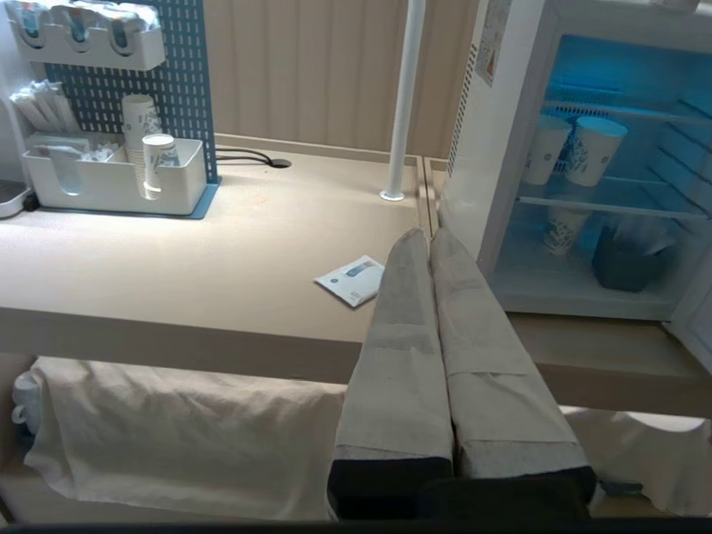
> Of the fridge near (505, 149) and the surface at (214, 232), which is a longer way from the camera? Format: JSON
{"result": "surface at (214, 232)"}
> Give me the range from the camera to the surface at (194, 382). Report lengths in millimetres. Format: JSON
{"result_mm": 1024}
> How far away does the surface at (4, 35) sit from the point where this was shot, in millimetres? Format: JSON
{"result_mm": 866}
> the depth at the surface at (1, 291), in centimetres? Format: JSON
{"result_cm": 74.7}
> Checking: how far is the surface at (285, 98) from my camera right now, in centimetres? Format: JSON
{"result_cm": 122.3}
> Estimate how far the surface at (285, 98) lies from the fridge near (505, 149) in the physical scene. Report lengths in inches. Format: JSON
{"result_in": 29.7}
